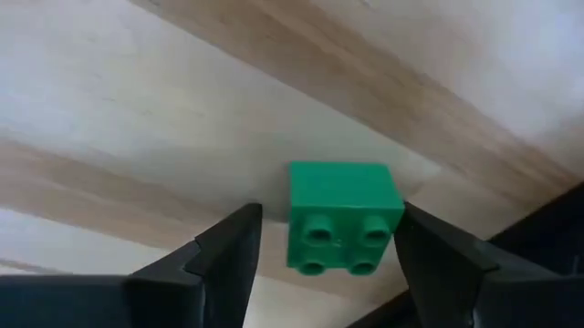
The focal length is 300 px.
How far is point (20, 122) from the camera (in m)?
0.082
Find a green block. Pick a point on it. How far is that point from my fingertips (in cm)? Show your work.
Where the fingertips would meet: pixel (324, 216), depth ≈ 10.9 cm
Green block: pixel (345, 217), depth ≈ 8.3 cm
Forward = object depth - fingertip depth = 8.3 - 10.9 = -2.6 cm
Right of the fingertips ≈ 0.3 cm
Down from the fingertips ≈ -0.4 cm
Total distance = sqrt(forward^2 + right^2 + down^2) = sqrt((-2.6)^2 + 0.3^2 + (-0.4)^2) = 2.6 cm
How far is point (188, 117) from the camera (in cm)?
8.3
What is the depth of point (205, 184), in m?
0.100
